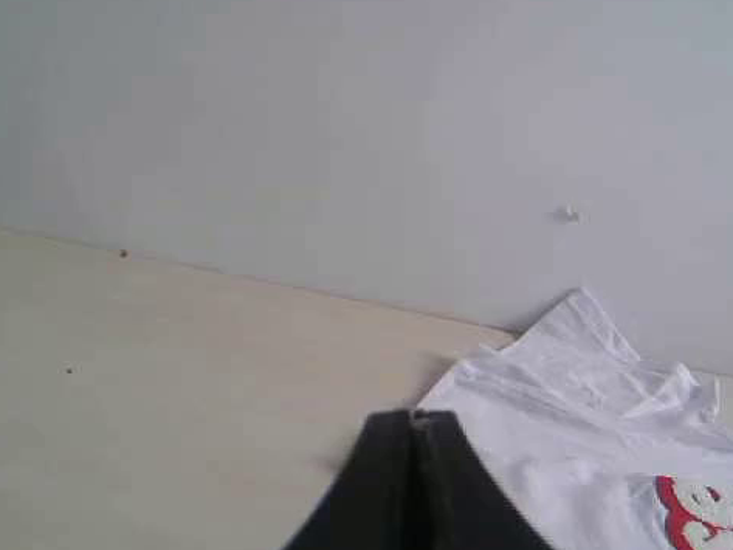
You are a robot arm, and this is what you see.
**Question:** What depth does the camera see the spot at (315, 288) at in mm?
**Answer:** 718

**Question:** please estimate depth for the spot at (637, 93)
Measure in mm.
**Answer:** 618

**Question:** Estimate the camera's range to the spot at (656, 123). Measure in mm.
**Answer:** 628

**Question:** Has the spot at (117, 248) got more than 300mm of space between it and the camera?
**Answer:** yes

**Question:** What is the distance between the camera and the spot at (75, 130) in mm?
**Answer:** 668

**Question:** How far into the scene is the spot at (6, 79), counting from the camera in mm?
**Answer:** 652

